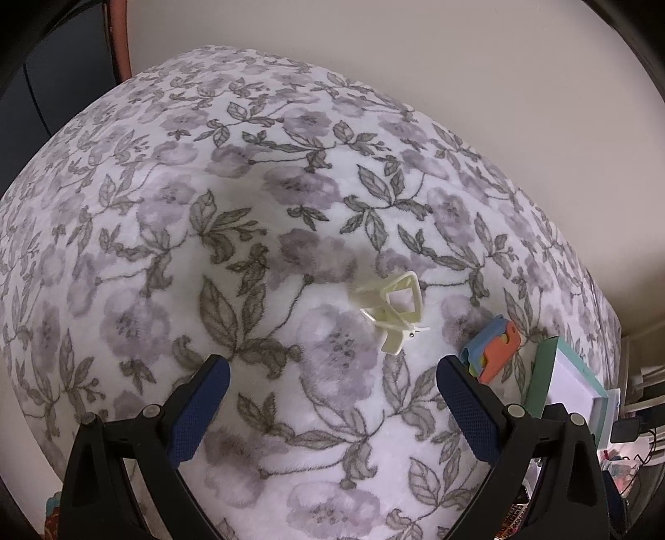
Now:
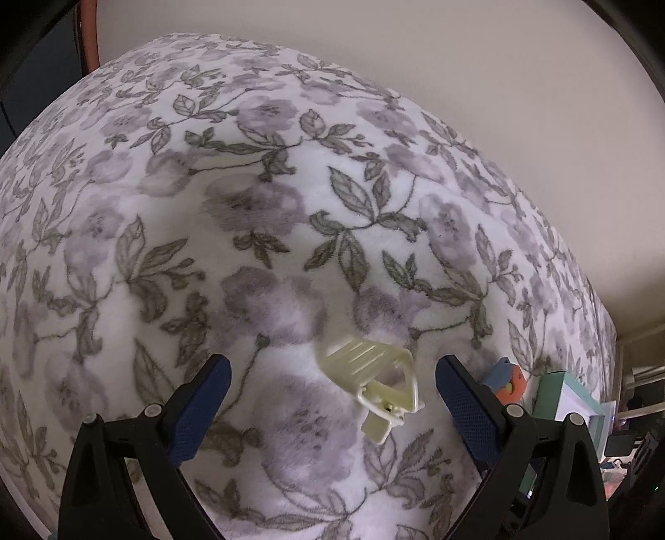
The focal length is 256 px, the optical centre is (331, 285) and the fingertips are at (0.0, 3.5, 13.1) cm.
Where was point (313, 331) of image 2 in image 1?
[345, 275]
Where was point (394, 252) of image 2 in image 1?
[407, 226]
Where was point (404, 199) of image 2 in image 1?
[415, 190]
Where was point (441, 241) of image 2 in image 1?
[444, 222]
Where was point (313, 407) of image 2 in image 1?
[344, 331]
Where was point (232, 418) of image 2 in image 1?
[280, 336]
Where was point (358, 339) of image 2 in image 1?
[379, 283]
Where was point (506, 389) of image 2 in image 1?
[502, 338]
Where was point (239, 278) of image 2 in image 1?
[292, 235]
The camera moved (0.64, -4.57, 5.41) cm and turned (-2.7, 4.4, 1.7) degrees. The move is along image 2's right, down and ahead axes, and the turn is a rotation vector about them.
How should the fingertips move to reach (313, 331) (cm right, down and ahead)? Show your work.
Match in image 1: (345, 275)
Lens distortion: small
With the camera's turn undone = (345, 275) rotated by (2.7, -4.4, -1.7) degrees = (325, 263)
Parallax in y = 263 - 331 = -68 px
Pixels from centre = 263 - 285 = -22 px
Depth = (focal length · move down - pixels from centre · move ahead) / parallax = (256 · (-4.57) - (-22) · 5.41) / (-68) = (-1169.92 - (-119.02)) / (-68) = -1050.9 / (-68) = 15.5 cm
Right of the camera = (x - centre x) · depth / focal length = (313 - 331) · 15.5 / 256 = -1.1 cm
Down from the camera = (y - centre y) · depth / focal length = (331 - 285) · 15.5 / 256 = 2.8 cm
Offset = (right, down, depth) - fingertips = (-1.1, 2.8, 15.5) - (0.0, 3.5, 13.1) = (-1.1, -0.7, 2.4) cm
Between the fingers? no
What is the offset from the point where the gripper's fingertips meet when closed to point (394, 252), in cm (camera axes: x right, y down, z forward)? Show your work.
Match in image 1: (407, 226)
Lens distortion: small
With the camera's turn undone = (407, 226) rotated by (2.7, -4.4, -1.7) degrees = (385, 212)
Parallax in y = 212 - 252 = -40 px
Pixels from centre = 212 - 285 = -73 px
Depth = (focal length · move down - pixels from centre · move ahead) / parallax = (256 · (-4.57) - (-73) · 5.41) / (-40) = (-1169.92 - (-394.93)) / (-40) = -774.99 / (-40) = 19.4 cm
Right of the camera ≈ 4.9 cm
Down from the camera ≈ -2.6 cm
Offset = (right, down, depth) - fingertips = (4.9, -2.6, 19.4) - (0.0, 3.5, 13.1) = (4.9, -6.1, 6.3) cm
Between the fingers? no
